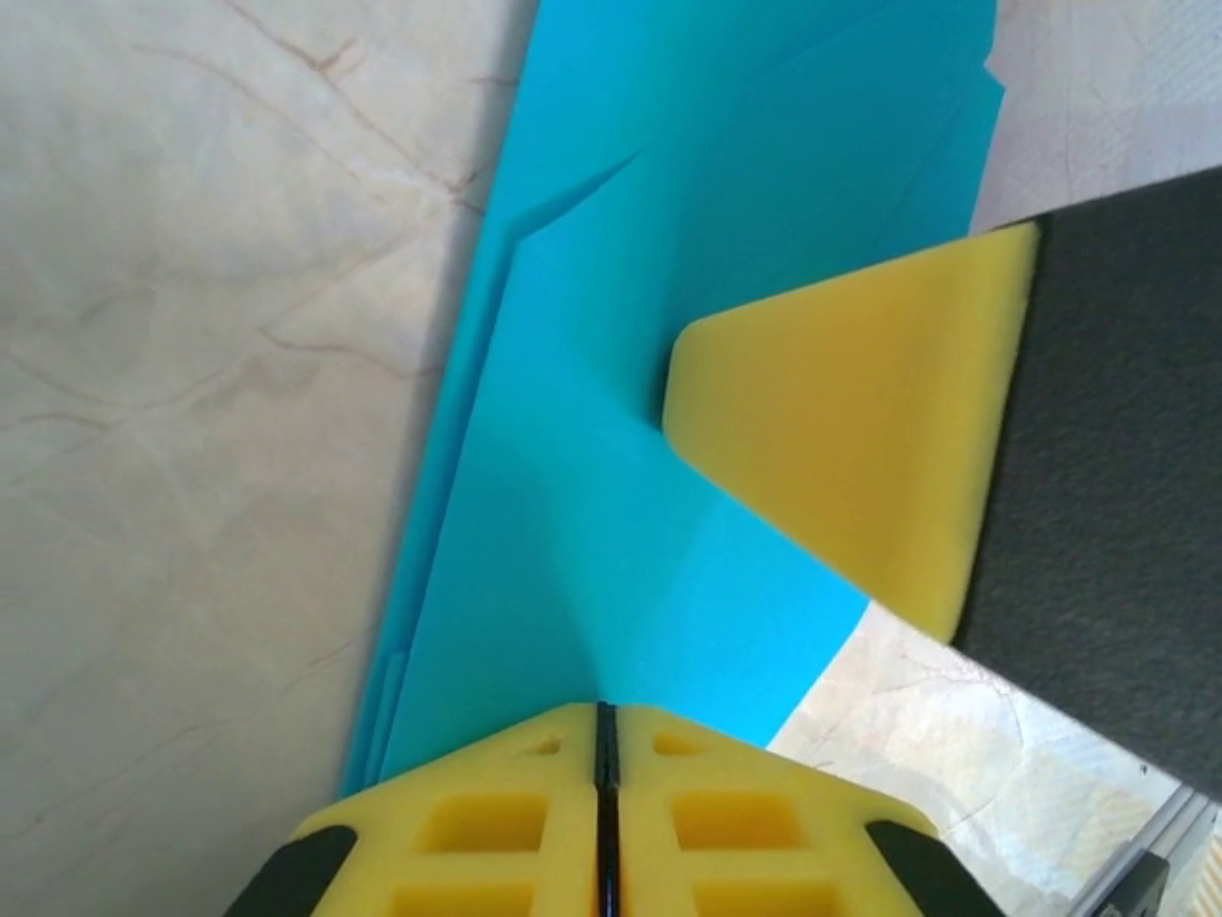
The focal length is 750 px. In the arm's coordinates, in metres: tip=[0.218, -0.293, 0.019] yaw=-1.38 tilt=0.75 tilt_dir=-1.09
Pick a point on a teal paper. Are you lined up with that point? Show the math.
Teal paper: pixel (711, 157)
Spot straight below the gripper: (584, 729)
Error right in the picture ~ 0.019 m
Error up in the picture ~ 0.070 m
Picture right, in the arm's axes = (cos(yaw), sin(yaw)) = (cos(-1.38), sin(-1.38)) = (0.190, -0.982)
Picture up, in the arm's axes = (-sin(yaw), cos(yaw)) = (0.982, 0.190)
Move = error right * picture right + error up * picture up = 0.019 * (0.190, -0.982) + 0.070 * (0.982, 0.190) = (0.072, -0.005) m
Target = tip + move = (0.218, -0.293) + (0.072, -0.005) = (0.290, -0.298) m
Distance to move = sqrt(0.072**2 + (-0.005)**2) = 0.072 m
Lined up (within 0.02 m)? 0.072 >= 0.02, so no
